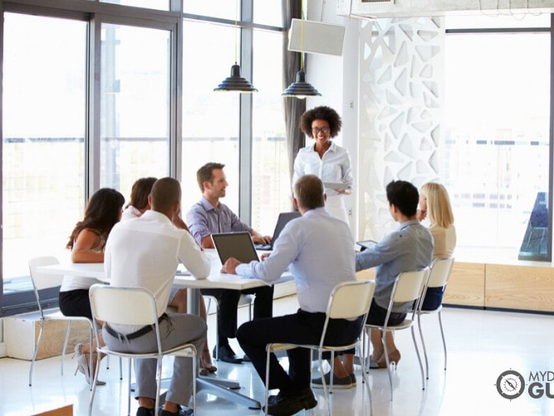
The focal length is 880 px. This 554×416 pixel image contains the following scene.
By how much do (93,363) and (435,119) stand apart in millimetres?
4485

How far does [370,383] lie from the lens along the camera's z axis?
559 centimetres

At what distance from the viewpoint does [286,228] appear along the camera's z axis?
183 inches

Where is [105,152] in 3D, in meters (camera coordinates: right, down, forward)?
(-1.35, -0.43, 6.90)

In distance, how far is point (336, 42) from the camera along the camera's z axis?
8.09 meters

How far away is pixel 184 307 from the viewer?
5.51m

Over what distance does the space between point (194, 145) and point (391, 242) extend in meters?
3.06

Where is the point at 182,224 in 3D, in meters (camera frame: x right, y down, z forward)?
(-0.60, 0.10, 5.58)

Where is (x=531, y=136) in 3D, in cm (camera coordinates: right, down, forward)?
(263, -73, 900)

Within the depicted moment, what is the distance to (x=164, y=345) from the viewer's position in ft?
14.6

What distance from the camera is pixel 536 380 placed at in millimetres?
5659

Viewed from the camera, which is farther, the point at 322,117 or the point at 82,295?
the point at 322,117

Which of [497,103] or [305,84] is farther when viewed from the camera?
[497,103]

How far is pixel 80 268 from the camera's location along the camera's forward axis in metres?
5.01

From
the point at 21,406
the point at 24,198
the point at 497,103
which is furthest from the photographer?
the point at 497,103

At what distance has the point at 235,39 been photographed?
8.19 metres

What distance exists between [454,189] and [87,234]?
5191mm

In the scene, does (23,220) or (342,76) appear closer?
(23,220)

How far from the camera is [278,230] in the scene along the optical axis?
19.0 ft

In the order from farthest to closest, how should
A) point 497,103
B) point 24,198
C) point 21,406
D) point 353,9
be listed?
1. point 497,103
2. point 353,9
3. point 24,198
4. point 21,406

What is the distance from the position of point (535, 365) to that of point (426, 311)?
36.5 inches

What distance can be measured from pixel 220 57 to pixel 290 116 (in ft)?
3.13

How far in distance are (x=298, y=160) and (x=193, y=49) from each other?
4.56ft
